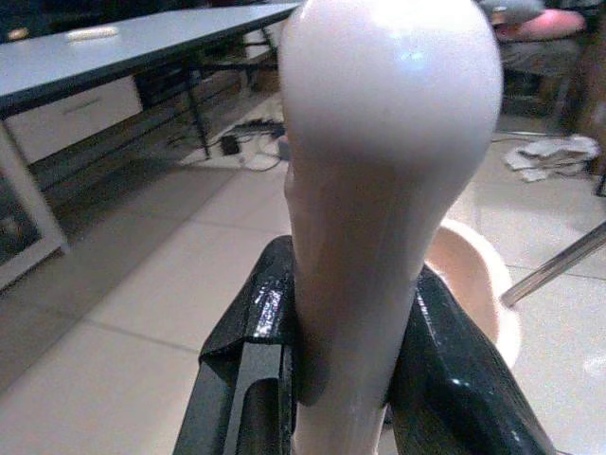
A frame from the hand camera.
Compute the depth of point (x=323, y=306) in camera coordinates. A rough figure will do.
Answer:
About 2 inches.
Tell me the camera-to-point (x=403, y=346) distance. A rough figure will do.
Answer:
About 3 inches.
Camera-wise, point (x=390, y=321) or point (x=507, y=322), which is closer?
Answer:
Point (x=390, y=321).
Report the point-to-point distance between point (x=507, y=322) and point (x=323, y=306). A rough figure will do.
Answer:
About 17 inches.
